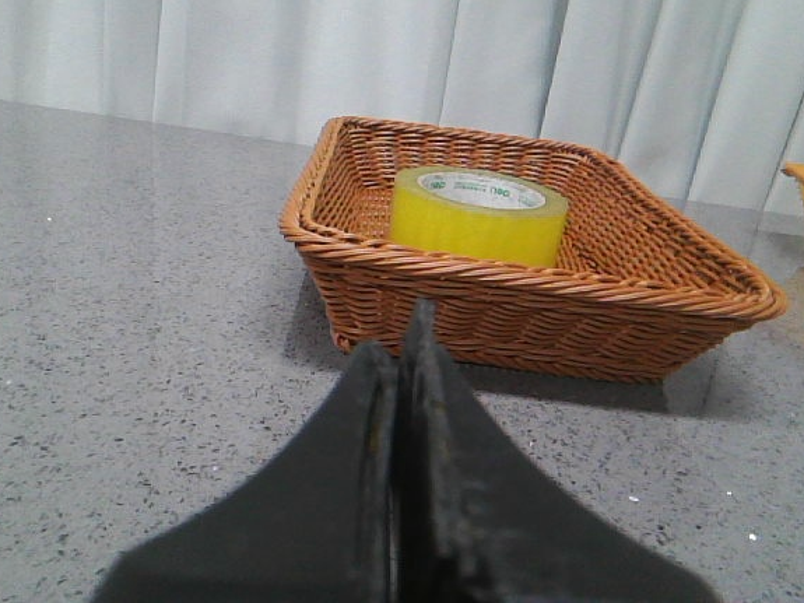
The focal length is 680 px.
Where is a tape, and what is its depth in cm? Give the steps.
Position in the image: (478, 214)
Endpoints: (393, 201), (564, 227)
Size in the image = √((564 − 393)² + (227 − 201)²) = 173 px
Actual size ≈ 10.5 cm
Depth = focal length × actual size ÷ size in the image = 680 × 10.5 ÷ 173 = 41.3 cm
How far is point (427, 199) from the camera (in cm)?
39.7
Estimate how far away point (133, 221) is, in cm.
47.6
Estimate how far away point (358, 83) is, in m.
0.762
